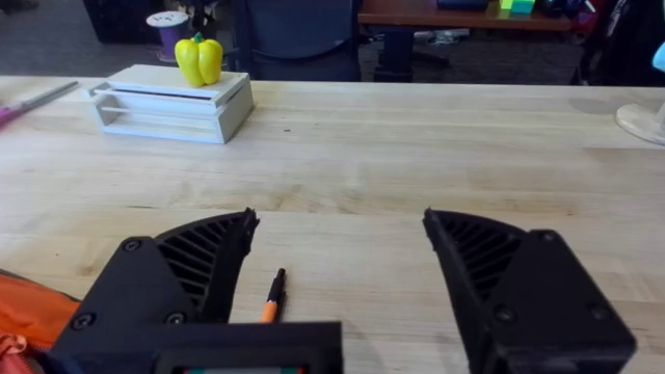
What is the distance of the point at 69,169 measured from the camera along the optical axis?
0.47 m

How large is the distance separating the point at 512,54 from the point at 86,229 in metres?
2.93

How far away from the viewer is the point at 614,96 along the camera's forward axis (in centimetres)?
60.3

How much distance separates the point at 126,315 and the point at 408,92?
0.56 m

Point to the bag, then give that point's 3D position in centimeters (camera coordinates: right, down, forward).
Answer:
(25, 311), at (-19.9, 8.3, 24.3)

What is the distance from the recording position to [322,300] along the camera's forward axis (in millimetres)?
325

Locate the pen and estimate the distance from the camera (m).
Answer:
[272, 296], 0.319 m

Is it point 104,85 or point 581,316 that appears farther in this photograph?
point 104,85

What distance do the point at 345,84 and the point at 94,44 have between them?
3.14 m

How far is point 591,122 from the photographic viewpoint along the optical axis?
1.772 feet

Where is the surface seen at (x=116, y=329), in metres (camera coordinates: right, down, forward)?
(-0.060, 0.040, 0.103)

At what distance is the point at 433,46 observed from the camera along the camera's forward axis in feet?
9.29

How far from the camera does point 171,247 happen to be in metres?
0.14

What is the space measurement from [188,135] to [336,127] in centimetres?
19.9

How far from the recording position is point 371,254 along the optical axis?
0.36 m

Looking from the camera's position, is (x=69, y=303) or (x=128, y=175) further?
(x=128, y=175)

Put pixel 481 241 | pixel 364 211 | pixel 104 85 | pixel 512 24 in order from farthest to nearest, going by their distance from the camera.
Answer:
pixel 512 24 → pixel 104 85 → pixel 364 211 → pixel 481 241

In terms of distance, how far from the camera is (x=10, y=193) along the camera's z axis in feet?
1.42

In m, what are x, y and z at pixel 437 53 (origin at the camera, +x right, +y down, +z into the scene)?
(0.723, -0.921, 2.724)
